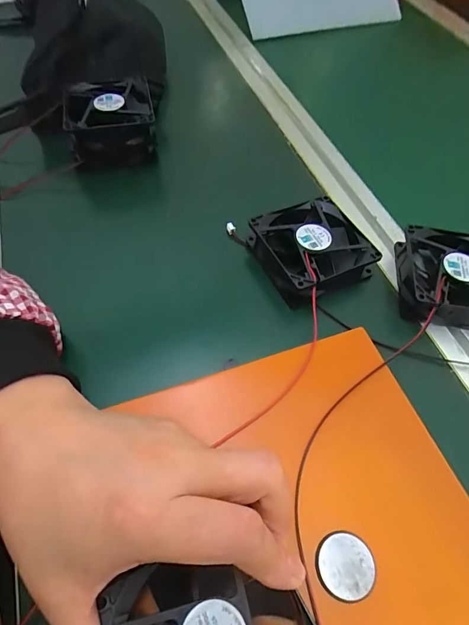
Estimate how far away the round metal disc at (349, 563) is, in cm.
19.5
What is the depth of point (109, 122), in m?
0.350
